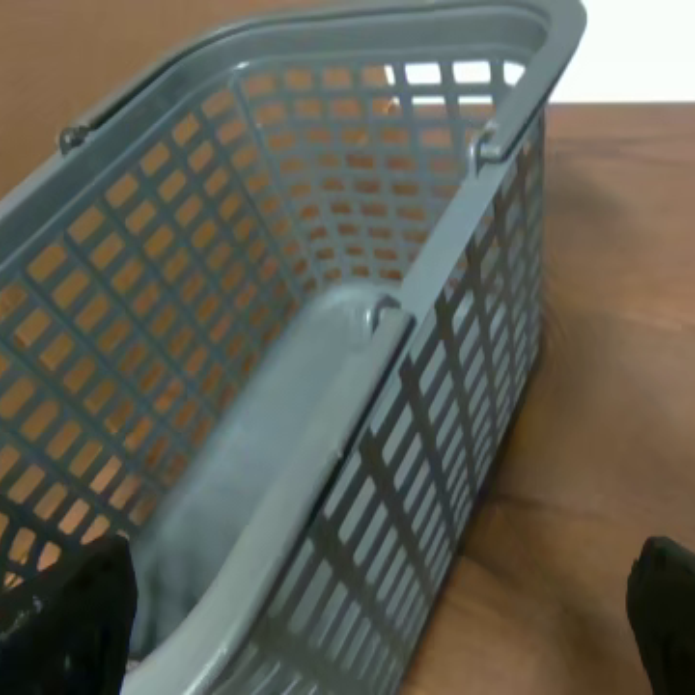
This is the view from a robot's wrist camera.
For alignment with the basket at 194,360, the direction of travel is left.
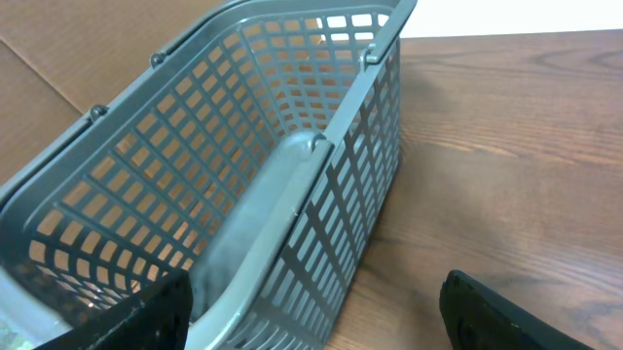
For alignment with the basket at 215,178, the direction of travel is left.
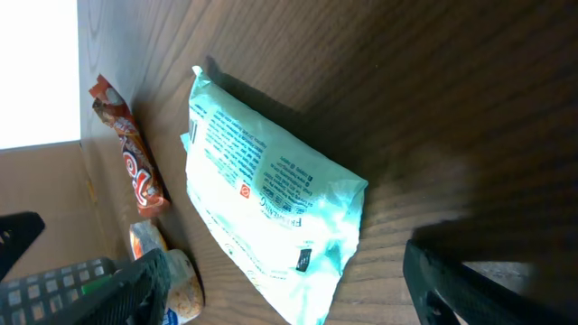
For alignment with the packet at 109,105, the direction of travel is left.
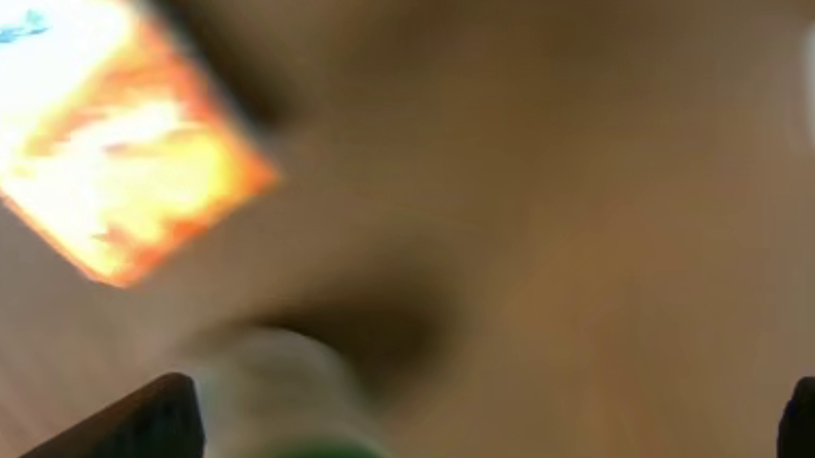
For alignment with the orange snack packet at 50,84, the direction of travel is left.
